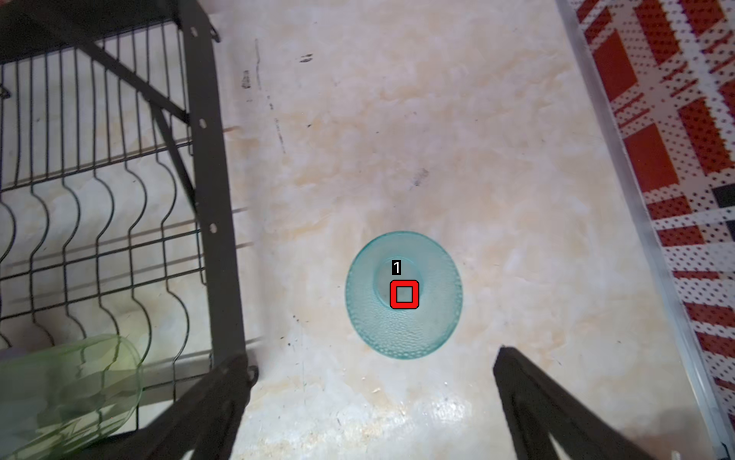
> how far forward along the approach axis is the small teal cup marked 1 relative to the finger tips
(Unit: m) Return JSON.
{"value_m": 0.068}
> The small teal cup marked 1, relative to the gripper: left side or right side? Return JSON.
{"value": "right"}
